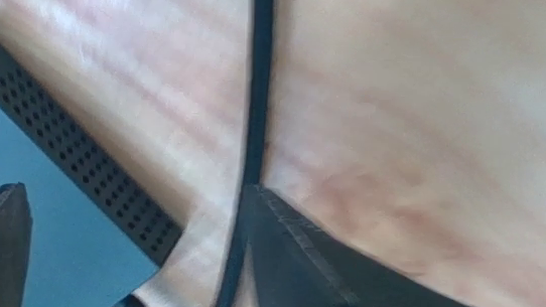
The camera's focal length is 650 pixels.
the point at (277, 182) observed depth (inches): 8.2
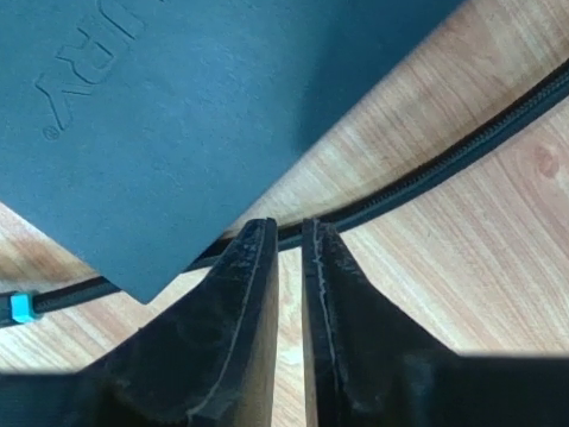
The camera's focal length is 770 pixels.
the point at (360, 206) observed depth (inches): 8.0
